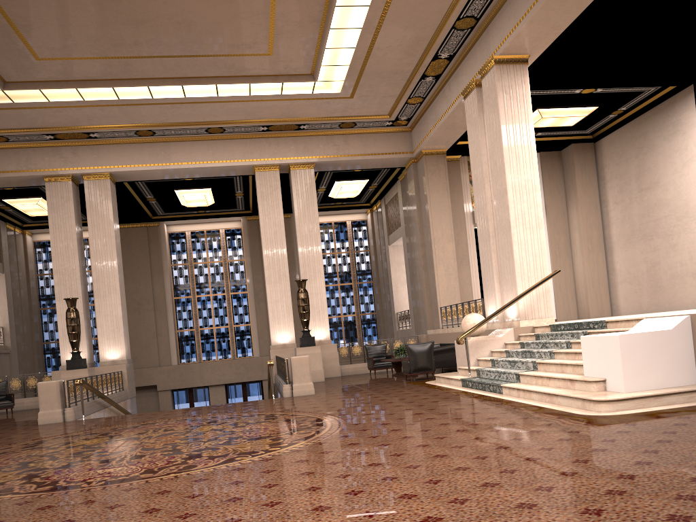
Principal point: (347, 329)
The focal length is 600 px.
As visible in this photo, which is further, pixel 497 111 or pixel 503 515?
pixel 497 111

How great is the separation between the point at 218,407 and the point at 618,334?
7300mm

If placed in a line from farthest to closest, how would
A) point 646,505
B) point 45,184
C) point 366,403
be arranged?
point 45,184, point 366,403, point 646,505

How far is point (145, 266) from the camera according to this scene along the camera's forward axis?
2340cm

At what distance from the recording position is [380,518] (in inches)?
138

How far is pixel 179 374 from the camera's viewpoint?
23145 millimetres

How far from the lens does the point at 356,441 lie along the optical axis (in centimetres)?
619

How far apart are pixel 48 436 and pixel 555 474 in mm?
8009

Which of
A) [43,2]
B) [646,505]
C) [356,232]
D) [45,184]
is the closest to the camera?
[646,505]

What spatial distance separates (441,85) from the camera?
1508cm

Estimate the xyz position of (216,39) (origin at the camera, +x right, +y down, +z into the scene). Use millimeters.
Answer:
(-2694, -5954, 12266)

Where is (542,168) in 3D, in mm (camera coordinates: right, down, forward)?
(6142, -5073, 18889)

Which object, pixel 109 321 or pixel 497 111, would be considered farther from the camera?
pixel 109 321

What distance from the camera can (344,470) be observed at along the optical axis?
4863 mm

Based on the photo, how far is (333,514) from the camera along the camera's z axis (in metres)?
3.68

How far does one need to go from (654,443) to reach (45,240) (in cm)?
2394

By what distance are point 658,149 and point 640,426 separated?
42.3ft

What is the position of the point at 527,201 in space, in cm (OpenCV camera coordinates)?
(356, -255, 1189)

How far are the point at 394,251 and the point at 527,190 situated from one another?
11.2 meters

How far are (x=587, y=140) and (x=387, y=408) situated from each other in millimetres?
13574

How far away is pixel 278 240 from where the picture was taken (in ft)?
57.5

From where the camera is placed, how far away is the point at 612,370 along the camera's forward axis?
6985mm

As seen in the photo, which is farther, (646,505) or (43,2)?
(43,2)
